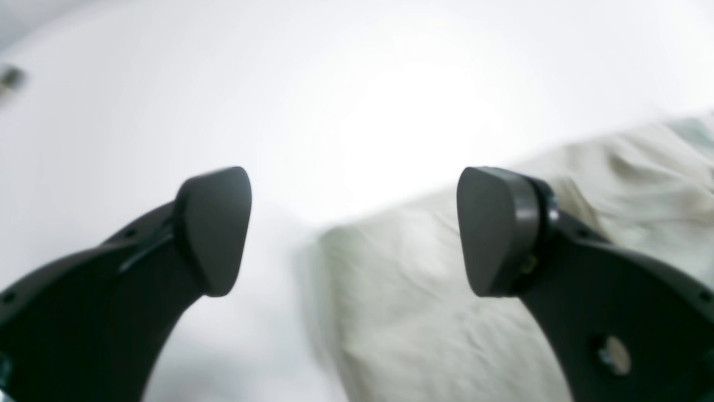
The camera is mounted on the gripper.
How distant is pixel (x=306, y=80) from pixel (x=375, y=78)? Answer in inches. Digits only. 2.9
Is the gap between the camera and pixel (x=298, y=272) smaller than 4.3 inches? Reply YES or NO. NO.
Who's farther from the camera here, pixel (x=493, y=314) or pixel (x=339, y=123)? pixel (x=339, y=123)
what is distance between pixel (x=298, y=272) and pixel (x=295, y=134)
Answer in inches. Digits only. 5.3
What distance separates pixel (x=375, y=78) from the camera? Answer in inches. Digits only. 12.4
30 inches — is pixel (x=295, y=134) closer than that to the camera? Reply YES or NO. YES.
Estimate how far from the lens pixel (x=306, y=80) is. Answer in inches. Digits only. 12.7
what is distance of pixel (x=39, y=106) to the camera
Answer in inches. Digits only. 12.9
